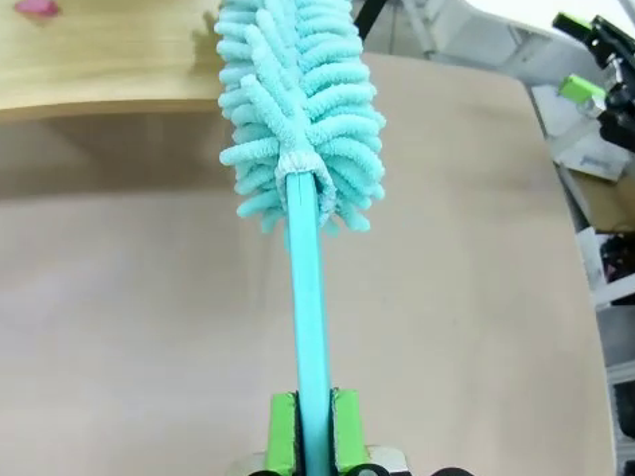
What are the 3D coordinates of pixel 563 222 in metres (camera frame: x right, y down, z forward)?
(0.327, -0.026, 0.597)

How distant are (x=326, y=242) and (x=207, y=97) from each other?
0.693 feet

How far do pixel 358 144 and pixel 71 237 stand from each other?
336 mm

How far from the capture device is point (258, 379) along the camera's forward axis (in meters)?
0.408

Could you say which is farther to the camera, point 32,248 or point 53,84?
point 32,248

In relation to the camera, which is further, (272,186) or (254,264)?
(254,264)

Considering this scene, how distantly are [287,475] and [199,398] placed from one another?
1.004 ft

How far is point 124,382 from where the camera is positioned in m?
0.372

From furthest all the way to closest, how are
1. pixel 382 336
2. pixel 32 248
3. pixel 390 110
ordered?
pixel 390 110 > pixel 382 336 > pixel 32 248

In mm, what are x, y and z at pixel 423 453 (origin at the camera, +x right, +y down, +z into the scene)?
(104, 204, 430)

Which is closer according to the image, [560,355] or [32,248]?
[32,248]

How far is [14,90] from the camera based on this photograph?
0.861 feet

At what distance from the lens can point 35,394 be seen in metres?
0.344

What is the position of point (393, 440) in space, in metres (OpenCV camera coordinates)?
(0.073, 0.187, 0.426)

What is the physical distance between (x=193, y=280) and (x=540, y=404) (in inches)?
15.67

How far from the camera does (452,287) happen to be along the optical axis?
50.3 centimetres

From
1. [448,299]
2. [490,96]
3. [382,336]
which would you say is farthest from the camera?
[490,96]

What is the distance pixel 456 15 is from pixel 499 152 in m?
1.454

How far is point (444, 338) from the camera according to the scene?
480 millimetres

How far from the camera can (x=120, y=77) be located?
0.945 feet

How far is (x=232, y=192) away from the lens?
0.462 meters

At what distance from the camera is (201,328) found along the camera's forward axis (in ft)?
1.339
